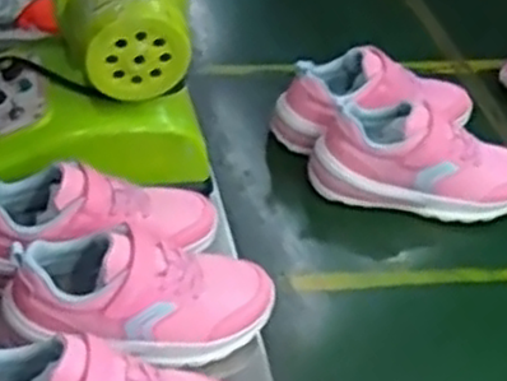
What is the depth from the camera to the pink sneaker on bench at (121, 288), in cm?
72.2
